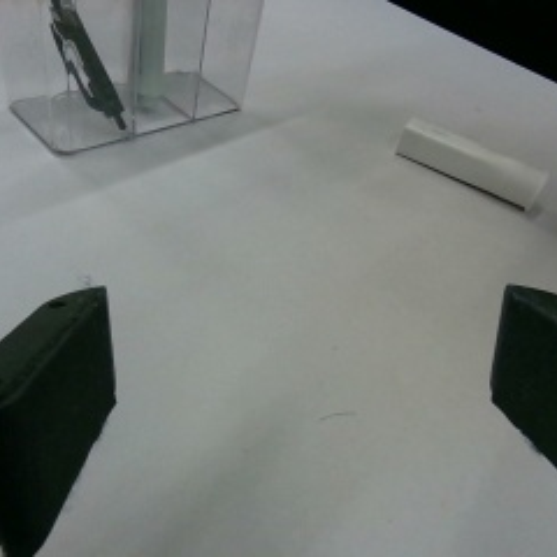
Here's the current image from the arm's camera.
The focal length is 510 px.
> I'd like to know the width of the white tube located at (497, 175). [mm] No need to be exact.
The white tube located at (497, 175): about 22 millimetres.
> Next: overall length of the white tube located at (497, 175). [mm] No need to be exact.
It's about 86 millimetres long.
